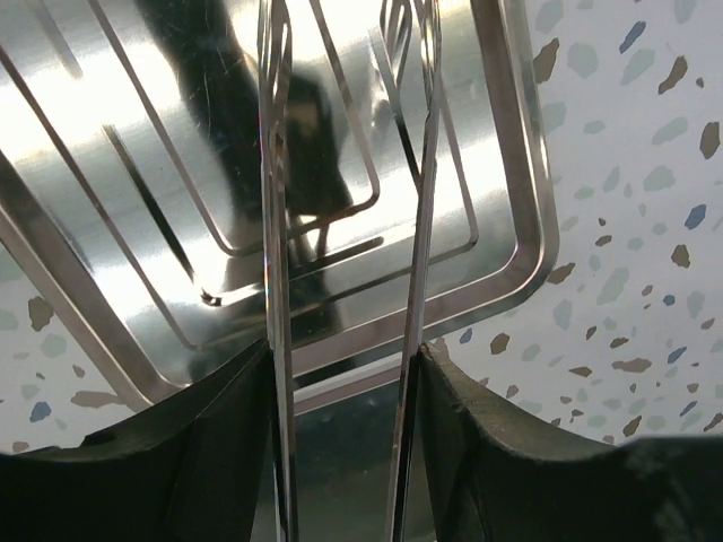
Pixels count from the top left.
How much more depth does the spot at (667, 411) have than the spot at (174, 79)? A rough figure will do. Write numbers in words. Answer: fourteen centimetres
the spot at (336, 472) vs the spot at (86, 226), which is further away Answer: the spot at (336, 472)
what depth is the tray at (514, 192) at
A rough figure will do. Write numbers in words. Answer: twenty-four centimetres
Using depth, how far is the spot at (705, 334) from the spot at (174, 79)? A rough figure will do. Write numbers in words. Answer: thirty-six centimetres
